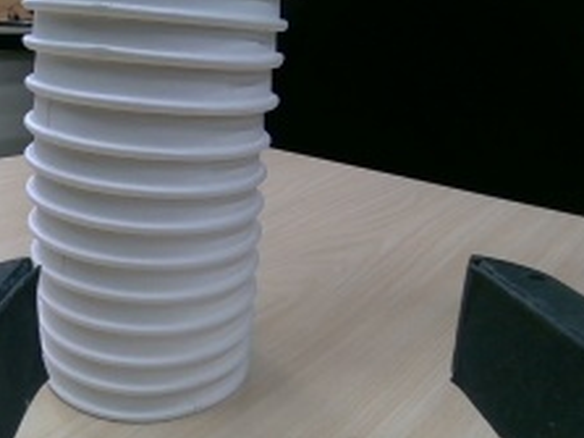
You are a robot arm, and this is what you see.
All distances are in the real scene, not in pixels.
Q1. Please give distance of the spot at (x=318, y=174) from the spot at (x=396, y=150).
A1. Around 5.8 inches.

Q2. Work out how much farther the spot at (x=543, y=250) lies from the camera than the spot at (x=150, y=119) does.
A2. Around 10.7 inches.

Q3. From the camera's point of view, how much farther is the spot at (x=318, y=174) than the spot at (x=501, y=365)?
A3. Around 19.3 inches.

Q4. How far does the spot at (x=543, y=250) sit from the spot at (x=501, y=365)?
A4. Around 14.7 inches.

